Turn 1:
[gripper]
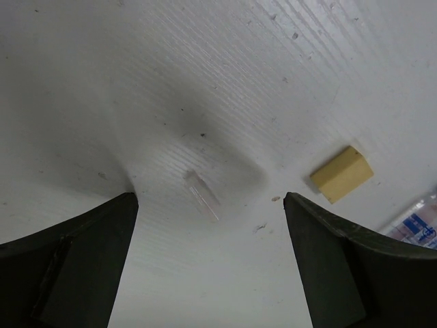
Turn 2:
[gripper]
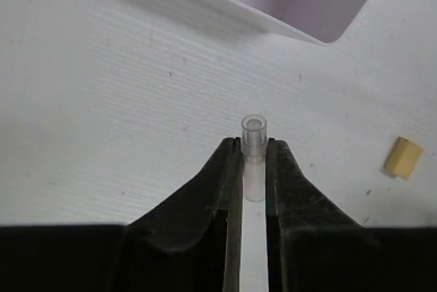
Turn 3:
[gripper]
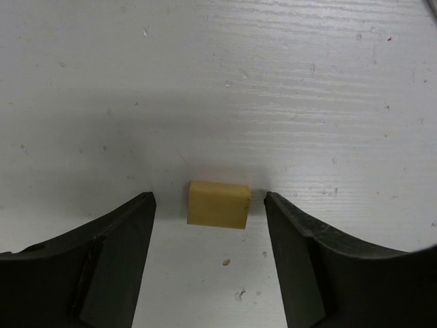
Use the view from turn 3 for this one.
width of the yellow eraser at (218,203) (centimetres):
3
